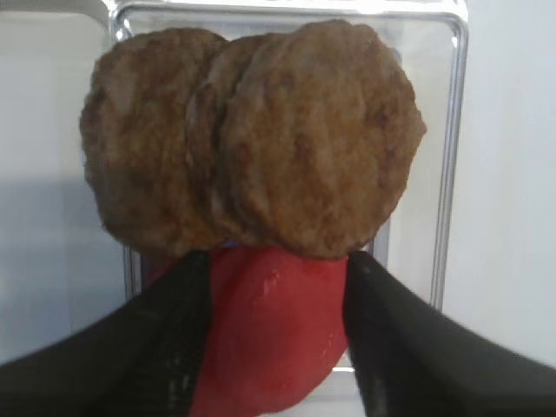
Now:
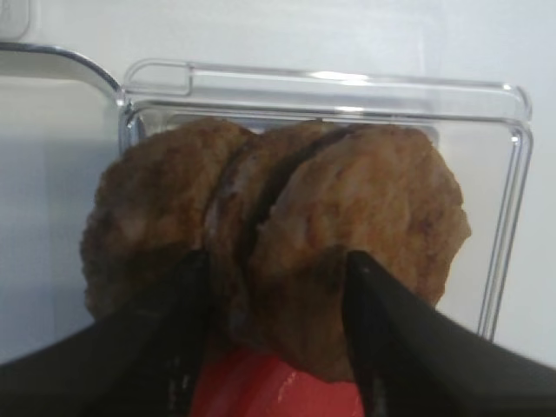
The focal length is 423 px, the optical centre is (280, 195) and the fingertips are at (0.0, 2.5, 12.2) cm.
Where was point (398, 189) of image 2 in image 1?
[349, 74]
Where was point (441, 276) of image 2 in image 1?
[402, 172]
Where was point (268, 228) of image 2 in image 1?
[234, 101]
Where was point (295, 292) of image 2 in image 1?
[259, 152]
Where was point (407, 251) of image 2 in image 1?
[365, 141]
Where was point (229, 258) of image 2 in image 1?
[208, 142]
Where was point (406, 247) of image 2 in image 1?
[364, 137]
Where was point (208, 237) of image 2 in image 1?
[189, 126]
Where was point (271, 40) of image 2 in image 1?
out of view
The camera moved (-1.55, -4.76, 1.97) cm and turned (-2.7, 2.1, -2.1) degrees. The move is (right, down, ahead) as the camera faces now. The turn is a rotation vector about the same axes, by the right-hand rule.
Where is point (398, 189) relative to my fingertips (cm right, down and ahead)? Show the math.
In image 1: (349, 74)
Lens distortion: small
With the camera's turn undone = (349, 74) rotated by (2.7, -2.1, 2.1) degrees = (339, 55)
Parallax in y = 55 - 189 = -134 px
Pixels from centre = 55 - 195 = -140 px
Depth = (focal length * move down - pixels from centre * move ahead) / parallax = (423 * (-4.76) - (-140) * 1.97) / (-134) = (-2013.48 - (-275.8)) / (-134) = -1737.68 / (-134) = 13.0 cm
Right of the camera = (x - centre x) * depth / focal length = (398 - 280) * 13.0 / 423 = 3.6 cm
Down from the camera = (y - centre y) * depth / focal length = (189 - 195) * 13.0 / 423 = -0.2 cm
Offset = (right, down, depth) - fingertips = (3.6, -0.2, 13.0) - (0.0, 2.5, 12.2) = (3.6, -2.7, 0.8) cm
Between the fingers? no
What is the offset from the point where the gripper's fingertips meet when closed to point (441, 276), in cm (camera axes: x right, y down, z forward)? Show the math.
In image 1: (402, 172)
Lens distortion: small
With the camera's turn undone = (402, 172) rotated by (2.7, -2.1, 2.1) degrees = (387, 156)
Parallax in y = 156 - 276 = -120 px
Pixels from centre = 156 - 195 = -39 px
Depth = (focal length * move down - pixels from centre * move ahead) / parallax = (423 * (-4.76) - (-39) * 1.97) / (-120) = (-2013.48 - (-76.83)) / (-120) = -1936.65 / (-120) = 16.1 cm
Right of the camera = (x - centre x) * depth / focal length = (441 - 280) * 16.1 / 423 = 6.1 cm
Down from the camera = (y - centre y) * depth / focal length = (276 - 195) * 16.1 / 423 = 3.1 cm
Offset = (right, down, depth) - fingertips = (6.1, 3.1, 16.1) - (0.0, 2.5, 12.2) = (6.1, 0.6, 3.9) cm
Between the fingers? no
